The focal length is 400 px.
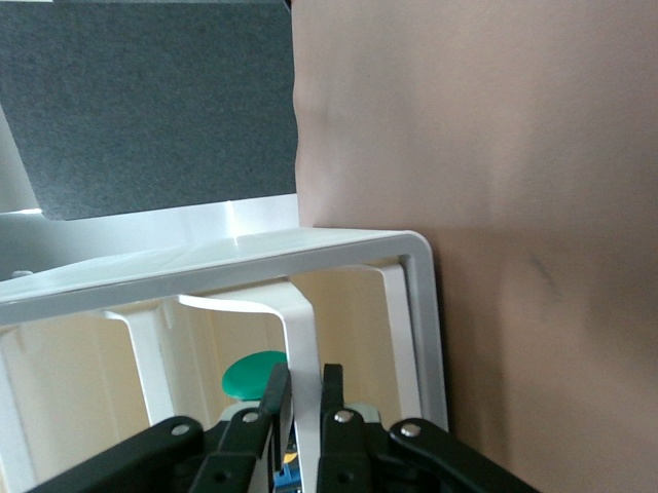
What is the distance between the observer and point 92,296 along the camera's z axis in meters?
0.180

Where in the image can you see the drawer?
(308, 339)

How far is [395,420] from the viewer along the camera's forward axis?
0.823 feet

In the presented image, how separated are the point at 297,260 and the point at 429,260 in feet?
0.248

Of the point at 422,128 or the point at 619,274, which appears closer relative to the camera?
the point at 619,274

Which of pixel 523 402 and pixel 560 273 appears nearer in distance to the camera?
pixel 560 273

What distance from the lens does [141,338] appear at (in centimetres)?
18.6

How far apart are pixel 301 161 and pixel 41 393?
0.440m

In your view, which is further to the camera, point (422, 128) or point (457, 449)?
point (422, 128)

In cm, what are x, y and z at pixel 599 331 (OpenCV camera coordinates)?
(8.6, 2.6, 12.7)

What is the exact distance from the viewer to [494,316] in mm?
183

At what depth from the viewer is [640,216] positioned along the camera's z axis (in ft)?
0.358

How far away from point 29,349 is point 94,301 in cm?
5.1

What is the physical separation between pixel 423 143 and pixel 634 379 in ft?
0.492

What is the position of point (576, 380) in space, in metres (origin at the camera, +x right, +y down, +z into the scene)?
(0.086, 0.046, 0.139)

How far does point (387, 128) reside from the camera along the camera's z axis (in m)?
0.270

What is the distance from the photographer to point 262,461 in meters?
0.099

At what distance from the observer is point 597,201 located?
121 mm
